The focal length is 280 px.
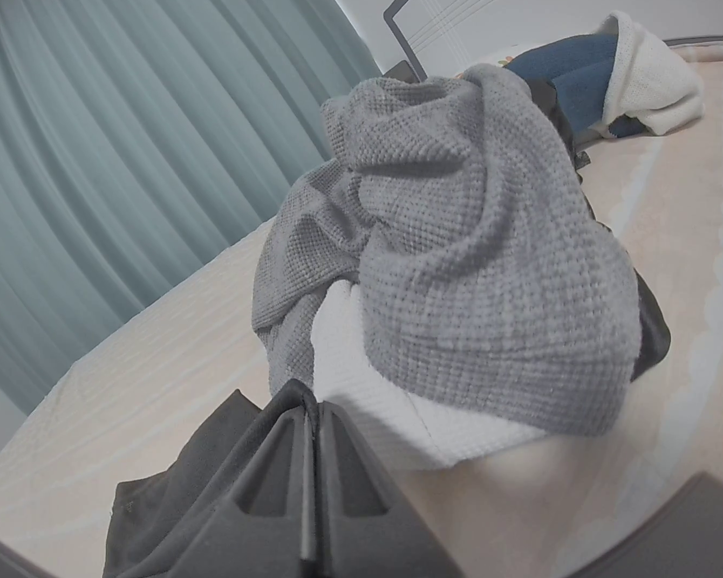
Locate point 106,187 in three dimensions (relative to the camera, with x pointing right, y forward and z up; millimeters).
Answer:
(-1164, 900, 461)

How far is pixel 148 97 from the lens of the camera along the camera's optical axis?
0.832 m

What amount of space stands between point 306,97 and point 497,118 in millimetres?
1349

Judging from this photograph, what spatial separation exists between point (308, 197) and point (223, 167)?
3.834 ft

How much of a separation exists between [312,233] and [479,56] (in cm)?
92.9

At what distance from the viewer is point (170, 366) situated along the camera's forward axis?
31.1cm

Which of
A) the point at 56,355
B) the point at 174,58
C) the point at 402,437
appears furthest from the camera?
the point at 56,355

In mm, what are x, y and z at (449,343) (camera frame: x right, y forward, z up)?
(23, 71, -14)

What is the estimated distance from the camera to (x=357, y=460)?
0.213ft

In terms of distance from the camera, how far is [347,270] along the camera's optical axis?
0.152 m

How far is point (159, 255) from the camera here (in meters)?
1.110

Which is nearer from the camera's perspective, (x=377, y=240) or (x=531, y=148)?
(x=531, y=148)

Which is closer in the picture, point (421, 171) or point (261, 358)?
point (421, 171)

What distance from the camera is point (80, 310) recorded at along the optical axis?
1037 millimetres

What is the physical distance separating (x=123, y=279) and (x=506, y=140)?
1.581 m

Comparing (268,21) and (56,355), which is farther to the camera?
(56,355)

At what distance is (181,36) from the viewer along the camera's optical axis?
777 mm

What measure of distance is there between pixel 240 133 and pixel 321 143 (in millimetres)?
382

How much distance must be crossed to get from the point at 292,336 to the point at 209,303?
0.383 m

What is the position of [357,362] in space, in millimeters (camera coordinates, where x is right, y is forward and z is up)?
(-1, 108, -28)

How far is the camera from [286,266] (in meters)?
0.165

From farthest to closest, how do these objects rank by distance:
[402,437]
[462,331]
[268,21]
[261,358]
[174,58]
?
1. [268,21]
2. [174,58]
3. [261,358]
4. [402,437]
5. [462,331]

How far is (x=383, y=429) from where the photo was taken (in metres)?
0.094
